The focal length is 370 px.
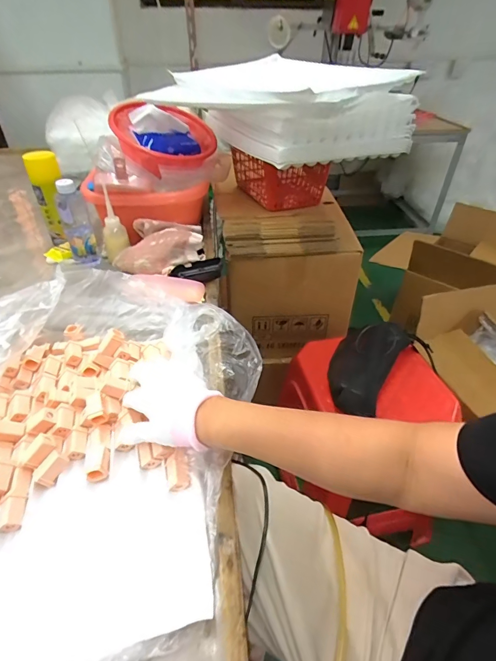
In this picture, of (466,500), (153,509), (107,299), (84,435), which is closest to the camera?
(466,500)

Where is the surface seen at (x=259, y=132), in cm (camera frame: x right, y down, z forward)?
(2.1, -35.6, 66.3)

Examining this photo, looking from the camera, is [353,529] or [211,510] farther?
[353,529]

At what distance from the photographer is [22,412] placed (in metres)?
0.477

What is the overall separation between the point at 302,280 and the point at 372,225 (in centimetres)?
142.3

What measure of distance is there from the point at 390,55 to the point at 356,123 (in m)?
1.491

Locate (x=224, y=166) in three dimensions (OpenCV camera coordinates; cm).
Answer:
(-5.8, -41.7, 93.3)

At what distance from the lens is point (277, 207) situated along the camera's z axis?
2.877 feet

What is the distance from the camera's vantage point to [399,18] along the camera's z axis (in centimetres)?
153.5

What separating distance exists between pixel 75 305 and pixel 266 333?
0.506 metres

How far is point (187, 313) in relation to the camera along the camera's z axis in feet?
2.062

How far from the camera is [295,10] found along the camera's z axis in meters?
1.580

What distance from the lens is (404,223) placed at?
7.205 ft

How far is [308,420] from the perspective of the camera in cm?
38.9

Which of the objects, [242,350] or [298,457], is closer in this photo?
[298,457]

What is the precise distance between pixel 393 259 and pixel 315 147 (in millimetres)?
884

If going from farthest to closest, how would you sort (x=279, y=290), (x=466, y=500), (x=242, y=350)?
(x=279, y=290) → (x=242, y=350) → (x=466, y=500)

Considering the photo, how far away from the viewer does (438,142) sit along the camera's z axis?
173.3cm

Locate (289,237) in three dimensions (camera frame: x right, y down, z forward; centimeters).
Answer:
(9.3, -20.8, 81.7)

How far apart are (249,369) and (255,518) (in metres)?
0.202

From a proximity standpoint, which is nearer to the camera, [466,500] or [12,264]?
[466,500]

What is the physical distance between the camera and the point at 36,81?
157.5 cm

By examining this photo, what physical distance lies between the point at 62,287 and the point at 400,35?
74.29 inches
